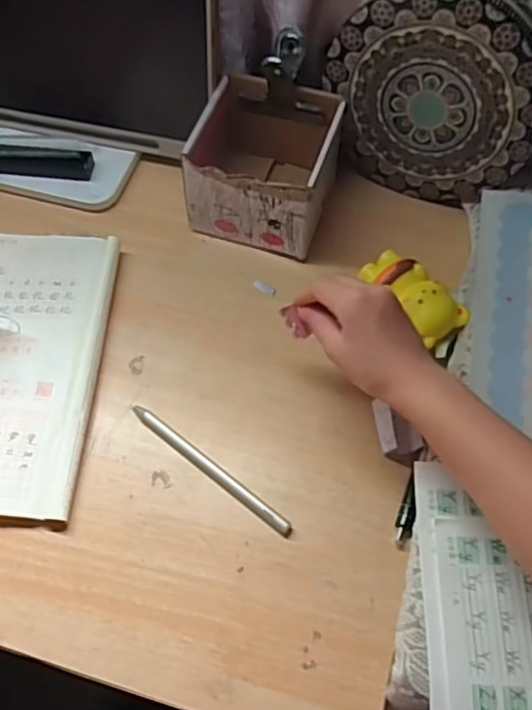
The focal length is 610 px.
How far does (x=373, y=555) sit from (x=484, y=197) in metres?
0.32

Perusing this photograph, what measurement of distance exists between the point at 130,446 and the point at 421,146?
1.141 feet

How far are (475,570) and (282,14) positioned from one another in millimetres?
453

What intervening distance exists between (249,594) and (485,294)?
28.4 cm

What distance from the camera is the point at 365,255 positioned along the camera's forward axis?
54.9 centimetres

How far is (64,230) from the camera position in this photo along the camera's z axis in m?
0.56

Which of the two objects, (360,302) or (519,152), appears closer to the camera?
(360,302)

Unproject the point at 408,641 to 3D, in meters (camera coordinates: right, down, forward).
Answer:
(0.084, 0.170, 0.348)

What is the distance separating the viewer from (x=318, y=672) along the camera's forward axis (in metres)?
0.38

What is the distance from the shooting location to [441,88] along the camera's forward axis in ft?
1.61

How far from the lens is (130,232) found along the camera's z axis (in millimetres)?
558

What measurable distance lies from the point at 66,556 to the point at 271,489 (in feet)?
0.50

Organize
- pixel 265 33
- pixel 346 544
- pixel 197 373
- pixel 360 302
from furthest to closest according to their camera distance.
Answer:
pixel 265 33
pixel 197 373
pixel 346 544
pixel 360 302

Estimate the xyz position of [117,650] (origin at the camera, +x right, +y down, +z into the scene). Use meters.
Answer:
(-0.098, 0.194, 0.381)

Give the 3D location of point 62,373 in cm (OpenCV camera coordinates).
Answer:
(-15.9, 1.6, 47.2)

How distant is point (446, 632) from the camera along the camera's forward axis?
13.64 inches

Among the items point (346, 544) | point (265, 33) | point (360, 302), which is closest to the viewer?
point (360, 302)

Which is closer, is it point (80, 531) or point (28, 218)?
point (80, 531)

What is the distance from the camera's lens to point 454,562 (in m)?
0.37

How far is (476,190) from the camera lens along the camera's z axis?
54.7 centimetres

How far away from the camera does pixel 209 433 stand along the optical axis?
46.2 centimetres

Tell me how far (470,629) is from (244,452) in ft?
0.64

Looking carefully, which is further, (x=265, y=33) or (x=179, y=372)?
(x=265, y=33)
